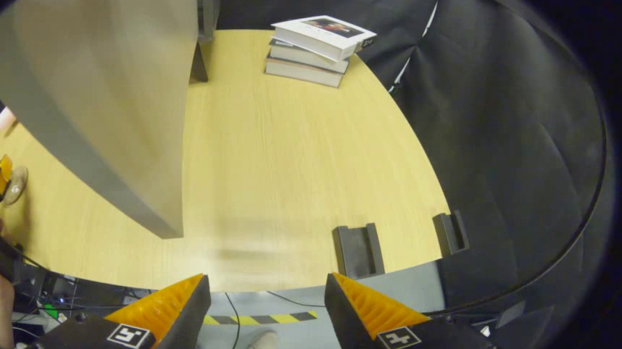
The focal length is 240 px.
**Question:** What's the depth to the spot at pixel (77, 270)?
**Answer:** approx. 161 mm

**Question:** I'd like the distance from the camera to the spot at pixel (391, 324).
**Answer:** approx. 80 mm

**Question:** I need to know which is nearer the camera, the spot at pixel (310, 237) or the spot at pixel (214, 66).
**Answer:** the spot at pixel (310, 237)

**Question:** What is the distance between the camera and the spot at pixel (363, 302)?
**Answer:** approx. 103 mm

**Question:** For this image, determine the depth of the spot at pixel (291, 313).
**Answer:** approx. 902 mm

**Question:** What's the z-distance of the spot at pixel (235, 116) from the camera?
**Answer:** approx. 358 mm

